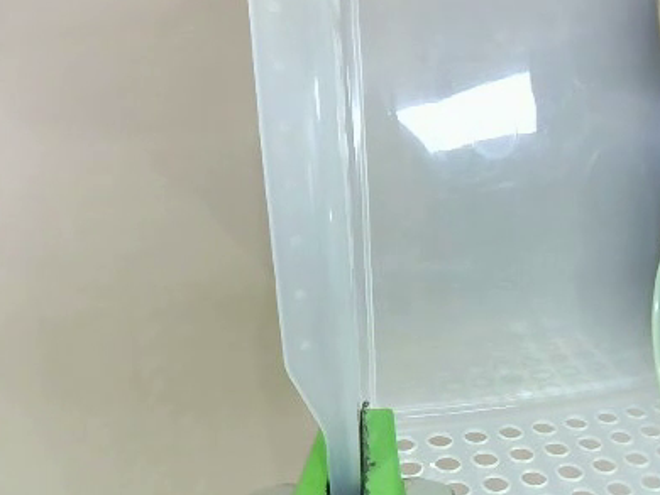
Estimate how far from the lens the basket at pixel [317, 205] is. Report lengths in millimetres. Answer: approximately 105 mm
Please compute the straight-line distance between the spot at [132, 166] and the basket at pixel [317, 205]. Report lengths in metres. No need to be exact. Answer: approximately 0.13 m
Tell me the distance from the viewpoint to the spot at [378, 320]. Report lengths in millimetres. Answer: approximately 210 mm
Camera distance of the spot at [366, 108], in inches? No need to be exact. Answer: approximately 7 in
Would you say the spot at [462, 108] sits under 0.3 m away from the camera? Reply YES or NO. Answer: YES
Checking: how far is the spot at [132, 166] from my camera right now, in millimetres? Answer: approximately 214 mm
